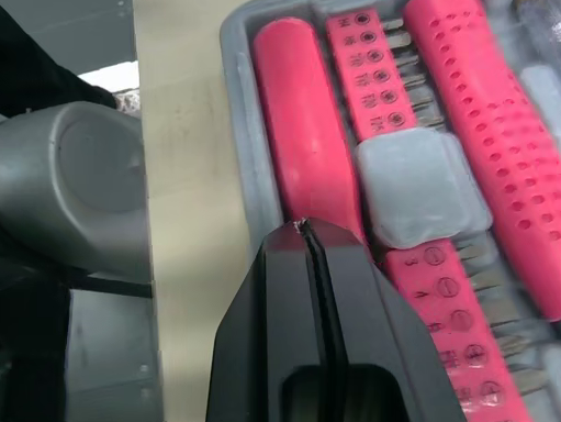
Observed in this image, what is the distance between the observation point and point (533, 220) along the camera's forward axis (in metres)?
0.109

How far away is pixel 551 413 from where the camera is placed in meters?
0.098

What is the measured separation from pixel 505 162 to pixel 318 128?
1.95 inches

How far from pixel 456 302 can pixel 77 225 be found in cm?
18.7

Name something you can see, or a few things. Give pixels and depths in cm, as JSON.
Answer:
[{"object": "pink driver handle", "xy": [295, 137], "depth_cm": 11.8}]

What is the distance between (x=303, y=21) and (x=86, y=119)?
159mm

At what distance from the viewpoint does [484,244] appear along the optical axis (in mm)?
113

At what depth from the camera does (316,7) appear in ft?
0.456

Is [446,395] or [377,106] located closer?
[446,395]

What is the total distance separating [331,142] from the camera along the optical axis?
11.7cm

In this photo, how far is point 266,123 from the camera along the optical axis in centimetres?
12.7

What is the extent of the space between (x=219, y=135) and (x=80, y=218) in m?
0.119

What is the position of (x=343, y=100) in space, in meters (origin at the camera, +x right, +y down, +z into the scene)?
(0.019, -0.035, 0.136)

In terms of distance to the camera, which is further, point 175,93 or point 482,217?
point 175,93

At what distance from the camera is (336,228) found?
9.4 cm

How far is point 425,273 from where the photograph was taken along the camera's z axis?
4.19 inches

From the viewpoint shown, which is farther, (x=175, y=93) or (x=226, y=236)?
(x=175, y=93)

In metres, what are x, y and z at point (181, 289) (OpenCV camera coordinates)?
(-0.029, 0.023, 0.125)
